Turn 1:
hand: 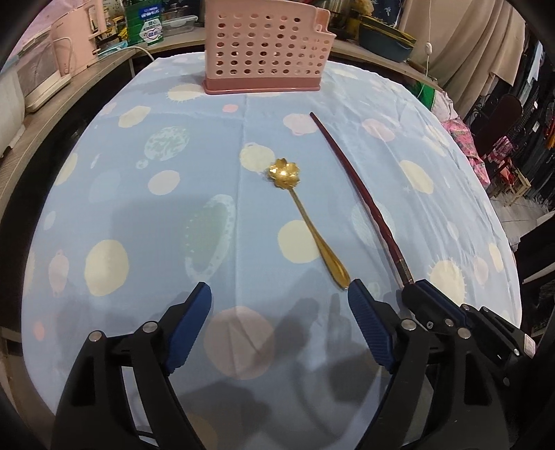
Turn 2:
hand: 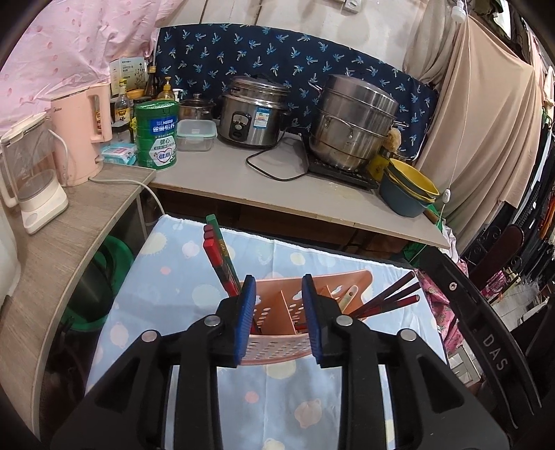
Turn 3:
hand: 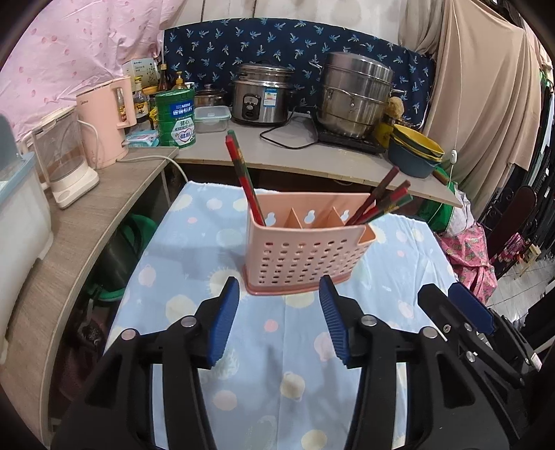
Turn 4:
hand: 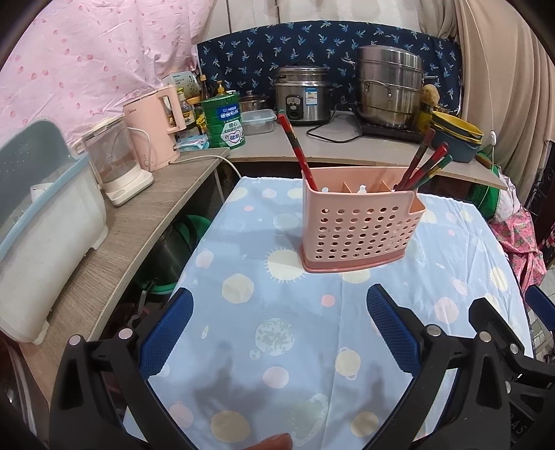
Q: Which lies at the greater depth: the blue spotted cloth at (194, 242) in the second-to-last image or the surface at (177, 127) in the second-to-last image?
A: surface at (177, 127) in the second-to-last image
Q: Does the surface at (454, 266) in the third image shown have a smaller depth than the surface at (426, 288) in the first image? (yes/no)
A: no
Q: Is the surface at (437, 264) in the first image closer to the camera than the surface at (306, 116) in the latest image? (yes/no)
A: yes
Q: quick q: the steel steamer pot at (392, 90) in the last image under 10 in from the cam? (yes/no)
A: no
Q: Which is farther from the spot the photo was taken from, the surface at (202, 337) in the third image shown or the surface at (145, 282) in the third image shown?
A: surface at (145, 282) in the third image shown
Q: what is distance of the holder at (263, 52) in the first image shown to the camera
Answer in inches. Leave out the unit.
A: 8.5
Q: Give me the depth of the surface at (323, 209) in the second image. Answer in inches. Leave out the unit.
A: 22.8
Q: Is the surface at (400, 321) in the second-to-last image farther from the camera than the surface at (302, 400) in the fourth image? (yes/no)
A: yes
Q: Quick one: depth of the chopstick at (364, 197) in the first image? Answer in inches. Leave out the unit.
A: 7.3
